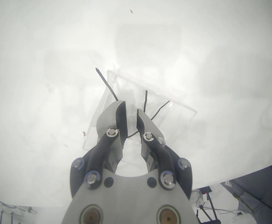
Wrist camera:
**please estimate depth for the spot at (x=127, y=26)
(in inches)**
Approximately 4.2 inches.

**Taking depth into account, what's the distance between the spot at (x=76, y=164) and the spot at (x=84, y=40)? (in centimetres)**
Approximately 12.7 centimetres.

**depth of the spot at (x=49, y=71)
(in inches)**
Approximately 5.0 inches.

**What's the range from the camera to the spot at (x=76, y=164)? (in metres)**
Approximately 0.072 metres.

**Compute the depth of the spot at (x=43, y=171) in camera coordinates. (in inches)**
Approximately 8.0 inches.

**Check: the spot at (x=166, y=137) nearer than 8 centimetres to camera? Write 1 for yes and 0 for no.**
0

